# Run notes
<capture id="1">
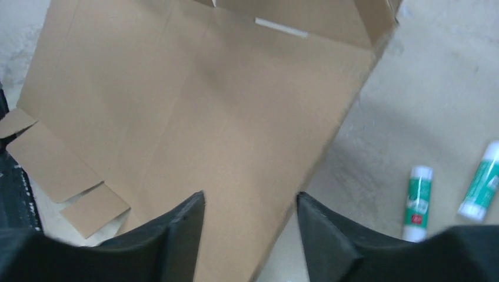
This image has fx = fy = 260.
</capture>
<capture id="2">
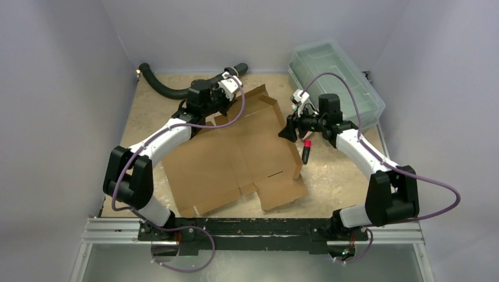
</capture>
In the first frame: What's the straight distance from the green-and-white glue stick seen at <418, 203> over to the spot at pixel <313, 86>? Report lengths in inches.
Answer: Around 6.3 in, point to point.
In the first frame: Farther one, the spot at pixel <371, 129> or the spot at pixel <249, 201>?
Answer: the spot at pixel <371, 129>
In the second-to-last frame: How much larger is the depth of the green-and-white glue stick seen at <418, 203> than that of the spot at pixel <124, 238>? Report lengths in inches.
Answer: Approximately 6.6 in.
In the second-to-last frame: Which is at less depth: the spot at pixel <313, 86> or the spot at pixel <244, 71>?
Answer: The spot at pixel <313, 86> is closest.
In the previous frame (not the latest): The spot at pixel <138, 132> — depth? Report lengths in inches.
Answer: I'd estimate 11.6 in.
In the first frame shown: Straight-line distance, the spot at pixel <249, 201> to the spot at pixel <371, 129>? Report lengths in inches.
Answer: About 6.7 in apart.
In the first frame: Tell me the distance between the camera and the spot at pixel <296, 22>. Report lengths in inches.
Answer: I'd say 8.2 in.
